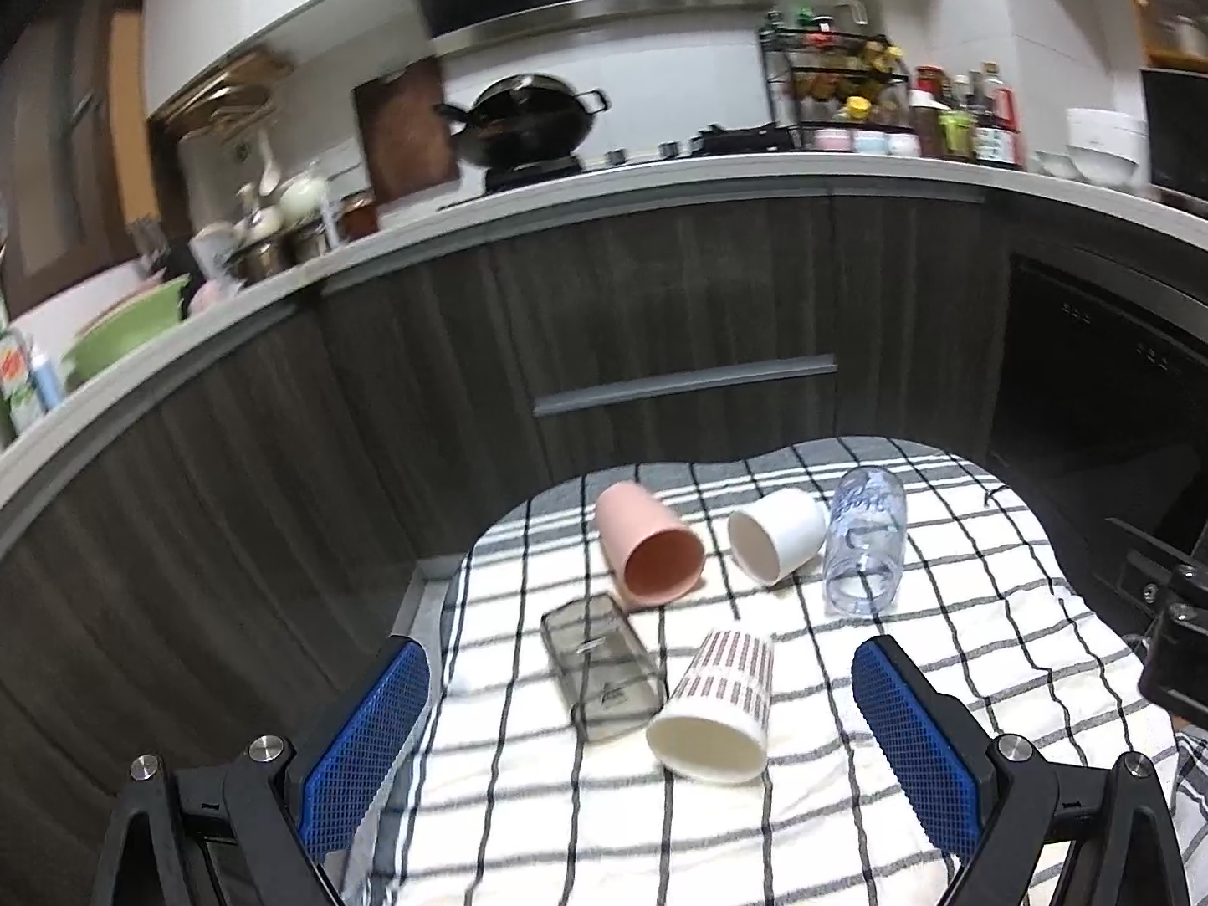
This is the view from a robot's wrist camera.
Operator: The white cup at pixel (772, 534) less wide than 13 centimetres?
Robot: yes
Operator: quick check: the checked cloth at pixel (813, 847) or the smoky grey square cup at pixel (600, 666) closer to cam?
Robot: the checked cloth
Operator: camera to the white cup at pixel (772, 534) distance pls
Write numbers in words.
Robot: thirty-nine centimetres
